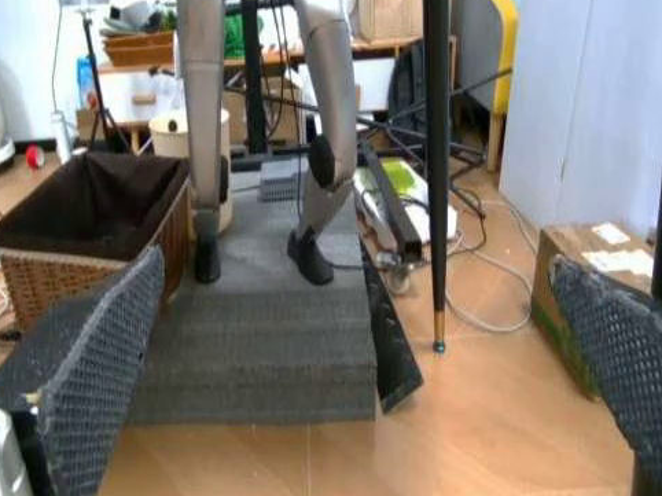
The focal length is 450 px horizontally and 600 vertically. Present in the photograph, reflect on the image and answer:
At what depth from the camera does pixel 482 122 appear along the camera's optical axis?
7.238 feet

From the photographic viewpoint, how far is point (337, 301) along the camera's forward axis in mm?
1079

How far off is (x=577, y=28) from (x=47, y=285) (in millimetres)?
1433

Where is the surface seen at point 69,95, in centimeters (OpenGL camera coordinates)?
(-141.9, 62.0, -232.6)

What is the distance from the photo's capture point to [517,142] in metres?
1.631

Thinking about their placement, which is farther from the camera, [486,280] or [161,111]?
[161,111]

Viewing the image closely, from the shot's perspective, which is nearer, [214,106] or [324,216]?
[214,106]

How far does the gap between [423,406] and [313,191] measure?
435 mm

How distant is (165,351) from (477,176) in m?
1.420

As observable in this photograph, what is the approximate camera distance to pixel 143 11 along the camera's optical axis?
1.986 meters

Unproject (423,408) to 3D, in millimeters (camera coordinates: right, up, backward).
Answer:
(200, -261, -972)

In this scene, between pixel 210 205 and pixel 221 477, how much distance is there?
0.427 meters

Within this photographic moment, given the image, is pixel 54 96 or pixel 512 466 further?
pixel 54 96

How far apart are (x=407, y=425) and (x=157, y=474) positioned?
51.5 centimetres

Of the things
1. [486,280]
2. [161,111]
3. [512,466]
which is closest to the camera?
[512,466]

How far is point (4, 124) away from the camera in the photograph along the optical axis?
221.9 centimetres

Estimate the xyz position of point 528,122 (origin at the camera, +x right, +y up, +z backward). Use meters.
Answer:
(0.671, 0.320, -1.552)

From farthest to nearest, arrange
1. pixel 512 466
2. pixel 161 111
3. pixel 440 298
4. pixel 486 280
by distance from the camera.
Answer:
pixel 161 111, pixel 486 280, pixel 440 298, pixel 512 466

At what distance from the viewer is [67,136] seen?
2.169 meters

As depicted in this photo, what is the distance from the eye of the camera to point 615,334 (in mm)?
99

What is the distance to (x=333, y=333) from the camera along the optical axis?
992 millimetres

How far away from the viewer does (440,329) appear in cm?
106.9

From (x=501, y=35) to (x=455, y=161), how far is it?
0.430 meters
